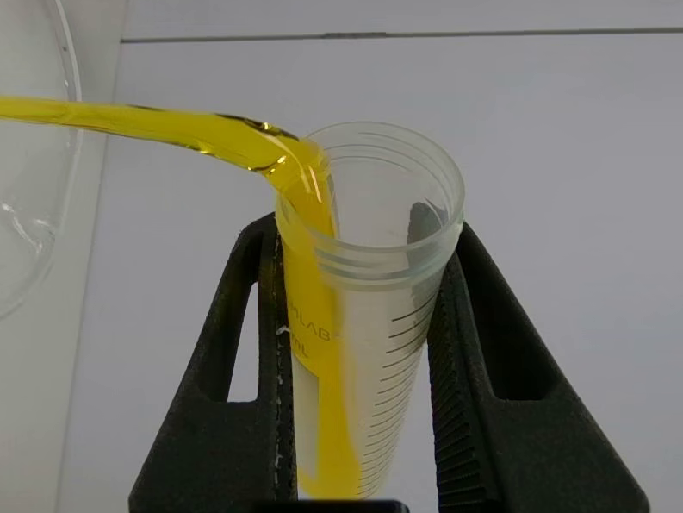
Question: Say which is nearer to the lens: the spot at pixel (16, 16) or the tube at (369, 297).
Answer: tube at (369, 297)

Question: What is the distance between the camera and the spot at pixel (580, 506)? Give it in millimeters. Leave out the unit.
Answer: 69

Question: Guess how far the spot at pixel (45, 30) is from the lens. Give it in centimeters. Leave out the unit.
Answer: 30

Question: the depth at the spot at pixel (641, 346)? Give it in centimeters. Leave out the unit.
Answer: 34

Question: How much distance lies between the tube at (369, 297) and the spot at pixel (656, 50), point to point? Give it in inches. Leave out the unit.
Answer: 15

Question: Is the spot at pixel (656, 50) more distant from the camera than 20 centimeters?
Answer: yes

